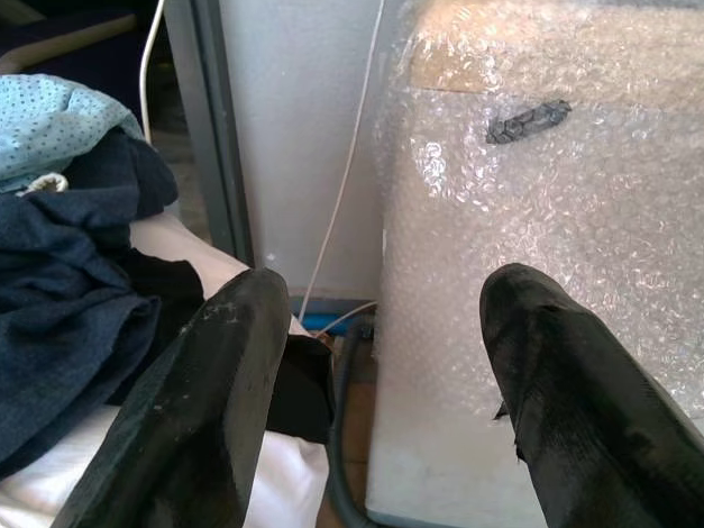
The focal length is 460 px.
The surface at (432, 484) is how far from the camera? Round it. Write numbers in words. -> seventy centimetres
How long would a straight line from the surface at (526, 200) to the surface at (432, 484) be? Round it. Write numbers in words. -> fifty-three centimetres
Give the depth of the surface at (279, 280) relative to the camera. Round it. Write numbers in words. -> ten centimetres
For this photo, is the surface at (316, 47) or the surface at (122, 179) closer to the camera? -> the surface at (122, 179)
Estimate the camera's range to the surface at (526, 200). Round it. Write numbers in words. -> thirty-three centimetres
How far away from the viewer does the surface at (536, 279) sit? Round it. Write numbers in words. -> nine centimetres
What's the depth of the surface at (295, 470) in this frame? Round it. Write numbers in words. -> thirty-two centimetres
